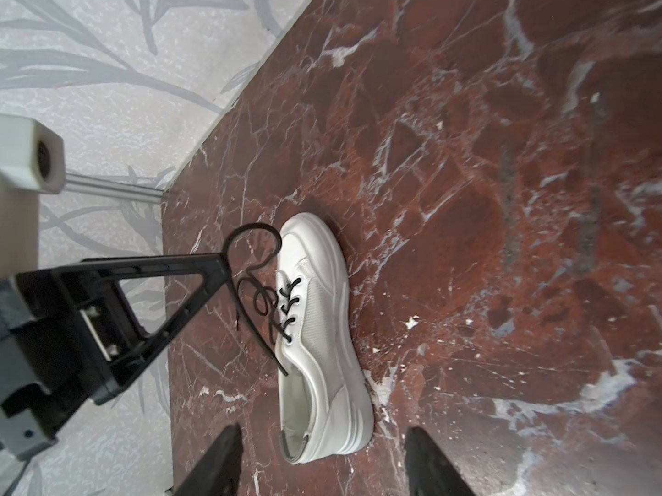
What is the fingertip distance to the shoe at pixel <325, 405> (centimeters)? 19.8 cm.
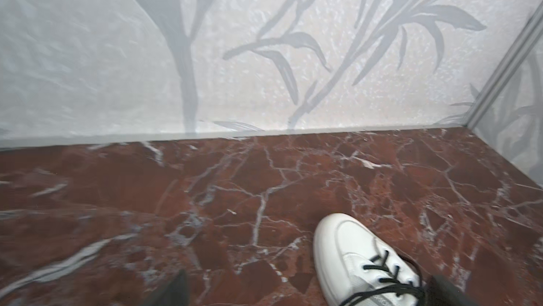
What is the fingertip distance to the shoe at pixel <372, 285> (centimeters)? 20.2 cm.
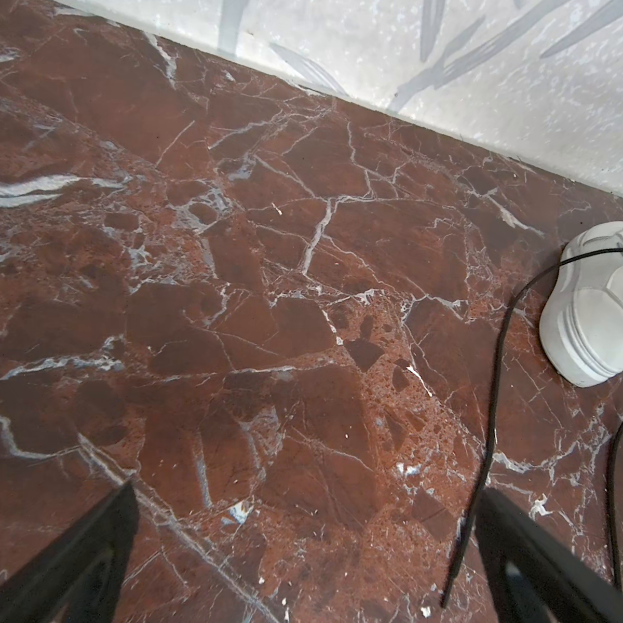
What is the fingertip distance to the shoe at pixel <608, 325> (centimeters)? 32.2 cm.
